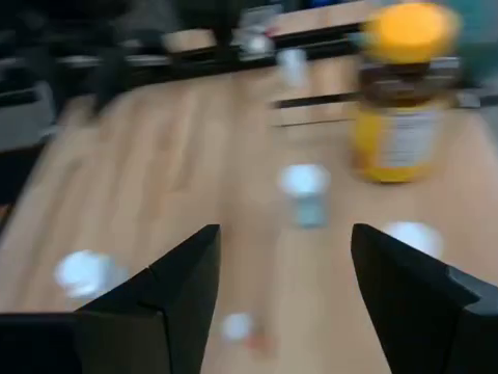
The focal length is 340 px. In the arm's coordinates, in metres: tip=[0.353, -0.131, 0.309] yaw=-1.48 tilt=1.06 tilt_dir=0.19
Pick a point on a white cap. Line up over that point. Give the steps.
White cap: pixel (304, 178)
Where the gripper would land: (319, 362)
Offset right in the picture ≈ 0.003 m
Offset up in the picture ≈ 0.112 m
Picture right, in the arm's axes = (cos(yaw), sin(yaw)) = (cos(-1.48), sin(-1.48)) = (0.091, -0.996)
Picture up, in the arm's axes = (-sin(yaw), cos(yaw)) = (0.996, 0.091)
Move = offset right · picture right + offset up · picture up = 0.003 · (0.091, -0.996) + 0.112 · (0.996, 0.091) = (0.112, 0.007) m
Goal = tip + move = (0.353, -0.131) + (0.112, 0.007) = (0.465, -0.124) m
Distance to move = √(0.112² + 0.007²) = 0.112 m
Lined up already (within 0.02 m)? 0.112 ≥ 0.02, so no
